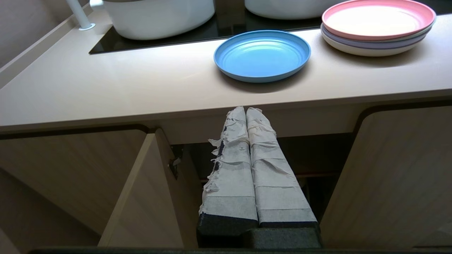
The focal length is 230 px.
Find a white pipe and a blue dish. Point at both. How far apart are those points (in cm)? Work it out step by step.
White pipe: at (87, 25), depth: about 77.3 cm
Blue dish: at (261, 56), depth: about 50.0 cm
Gap in the image plane: about 58.4 cm
Depth gap = 77.3 - 50.0 = 27.3 cm
Total distance = sqrt(gap in the image plane^2 + depth gap^2) = sqrt(58.4^2 + 27.3^2) = 64.5 cm
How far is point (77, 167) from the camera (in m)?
0.542
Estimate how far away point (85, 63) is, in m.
0.592
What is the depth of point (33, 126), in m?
0.443
